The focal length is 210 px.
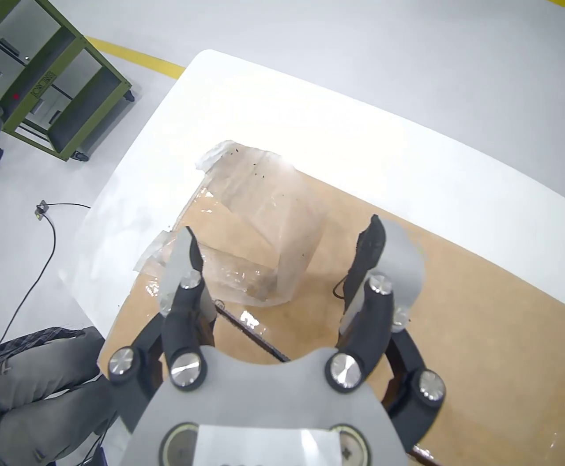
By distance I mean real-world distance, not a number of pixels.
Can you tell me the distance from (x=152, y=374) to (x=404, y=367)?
0.089m

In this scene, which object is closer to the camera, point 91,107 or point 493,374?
point 493,374

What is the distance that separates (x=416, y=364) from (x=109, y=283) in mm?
460

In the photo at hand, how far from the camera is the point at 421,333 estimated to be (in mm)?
125

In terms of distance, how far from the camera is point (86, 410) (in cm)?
52.5

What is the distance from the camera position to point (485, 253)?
25.2 centimetres

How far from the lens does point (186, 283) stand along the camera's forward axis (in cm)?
8.4

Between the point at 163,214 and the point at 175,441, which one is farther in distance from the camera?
the point at 163,214

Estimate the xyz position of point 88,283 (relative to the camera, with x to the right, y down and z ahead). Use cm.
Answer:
(-35.0, 10.9, 37.9)

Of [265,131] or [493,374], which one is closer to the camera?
[493,374]

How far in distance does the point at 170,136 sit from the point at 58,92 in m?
1.624

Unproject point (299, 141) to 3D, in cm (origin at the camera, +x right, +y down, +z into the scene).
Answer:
(4.1, -14.0, 35.0)

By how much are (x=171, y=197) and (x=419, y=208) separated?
397 mm

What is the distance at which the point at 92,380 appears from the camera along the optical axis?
0.616 metres

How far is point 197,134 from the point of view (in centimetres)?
40.2

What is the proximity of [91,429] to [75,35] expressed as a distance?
63.65 inches

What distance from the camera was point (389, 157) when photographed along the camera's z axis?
30.8cm

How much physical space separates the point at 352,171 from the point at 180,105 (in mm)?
369

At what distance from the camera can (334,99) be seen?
350 mm

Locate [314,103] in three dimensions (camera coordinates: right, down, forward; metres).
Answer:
(0.067, -0.212, 0.358)

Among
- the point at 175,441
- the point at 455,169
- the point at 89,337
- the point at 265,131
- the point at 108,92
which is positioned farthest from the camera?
the point at 108,92

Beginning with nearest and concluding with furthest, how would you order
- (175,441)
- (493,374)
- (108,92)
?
(175,441) → (493,374) → (108,92)

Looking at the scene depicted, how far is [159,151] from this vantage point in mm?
411
